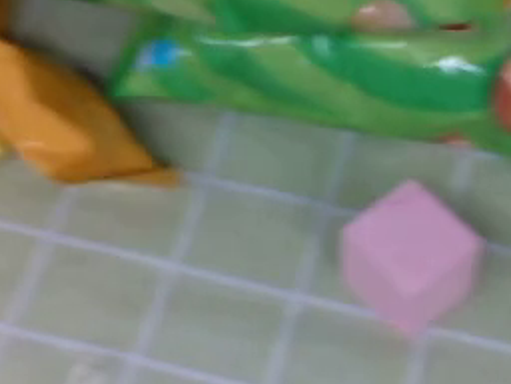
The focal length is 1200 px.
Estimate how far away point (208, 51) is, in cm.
45.0
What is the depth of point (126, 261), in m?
0.44
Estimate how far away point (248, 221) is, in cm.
45.5
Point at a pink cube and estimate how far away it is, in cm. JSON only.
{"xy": [408, 255], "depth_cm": 40.9}
